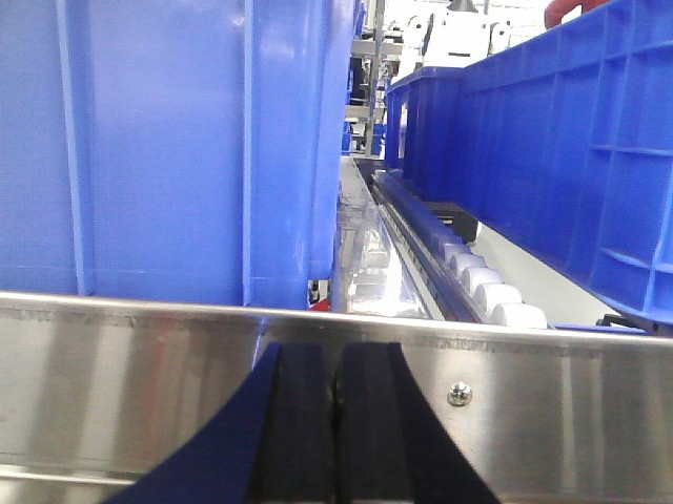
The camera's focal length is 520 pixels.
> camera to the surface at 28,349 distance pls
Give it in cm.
21.6 centimetres
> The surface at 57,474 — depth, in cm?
22.2 centimetres
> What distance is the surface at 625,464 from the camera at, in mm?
220 millimetres
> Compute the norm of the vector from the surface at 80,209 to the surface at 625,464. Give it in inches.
10.1 inches
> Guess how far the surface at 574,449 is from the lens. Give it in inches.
8.5 inches
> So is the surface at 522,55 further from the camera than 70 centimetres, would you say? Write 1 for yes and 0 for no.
0
